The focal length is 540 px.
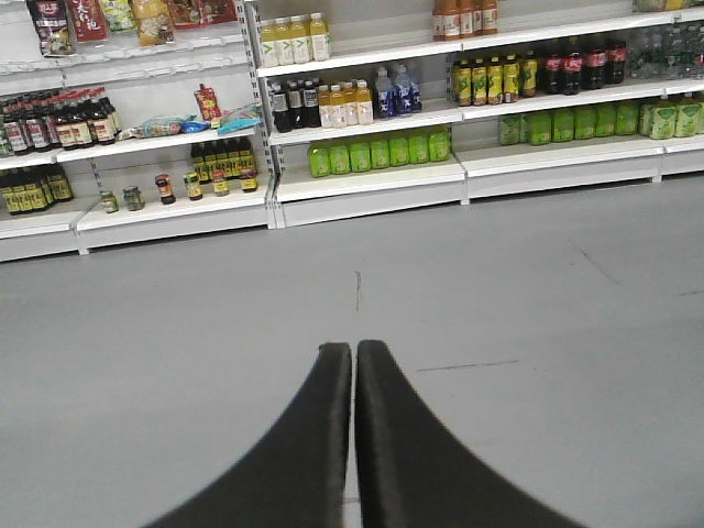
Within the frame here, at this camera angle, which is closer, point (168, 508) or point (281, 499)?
point (281, 499)

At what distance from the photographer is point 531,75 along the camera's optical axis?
245.7 centimetres

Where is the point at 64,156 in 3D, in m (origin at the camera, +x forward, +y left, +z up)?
(2.455, 1.264, 0.404)

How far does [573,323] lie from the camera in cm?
165.5

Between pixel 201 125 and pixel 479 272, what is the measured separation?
1.41 metres

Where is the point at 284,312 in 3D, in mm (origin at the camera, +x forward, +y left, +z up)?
(1918, 225, -233)

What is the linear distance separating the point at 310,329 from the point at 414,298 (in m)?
0.38

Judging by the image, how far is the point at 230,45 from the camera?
258.6 centimetres

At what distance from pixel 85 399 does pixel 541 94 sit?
7.347ft

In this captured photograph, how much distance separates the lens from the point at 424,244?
225.8 centimetres

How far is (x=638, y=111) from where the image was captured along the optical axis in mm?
2598

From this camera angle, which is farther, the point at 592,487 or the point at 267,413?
the point at 267,413

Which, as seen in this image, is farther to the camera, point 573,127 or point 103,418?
point 573,127

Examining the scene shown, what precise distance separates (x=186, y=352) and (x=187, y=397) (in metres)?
0.23

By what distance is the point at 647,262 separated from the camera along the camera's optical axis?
1918 mm

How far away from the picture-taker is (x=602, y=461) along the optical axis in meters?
1.21

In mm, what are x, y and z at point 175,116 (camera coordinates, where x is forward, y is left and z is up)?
(2710, 853, 649)

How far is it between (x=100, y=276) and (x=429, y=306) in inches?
56.49

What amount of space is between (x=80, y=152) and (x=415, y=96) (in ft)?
5.02

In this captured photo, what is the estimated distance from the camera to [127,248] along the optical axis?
2.60m

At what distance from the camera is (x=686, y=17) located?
2.26 m

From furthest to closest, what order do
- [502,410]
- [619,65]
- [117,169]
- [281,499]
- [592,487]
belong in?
[117,169]
[619,65]
[502,410]
[592,487]
[281,499]

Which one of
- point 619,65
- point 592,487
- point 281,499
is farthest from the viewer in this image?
point 619,65
